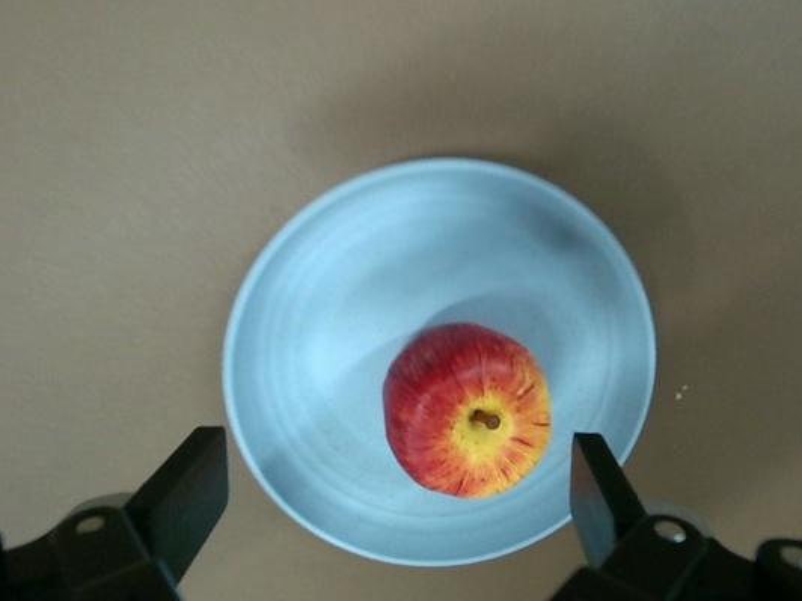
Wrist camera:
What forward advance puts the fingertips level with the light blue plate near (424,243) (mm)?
approximately 117 mm

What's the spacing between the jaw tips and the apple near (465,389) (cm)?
approximately 7.1 cm

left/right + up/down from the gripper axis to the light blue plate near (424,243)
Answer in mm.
right 4 mm, up 53 mm

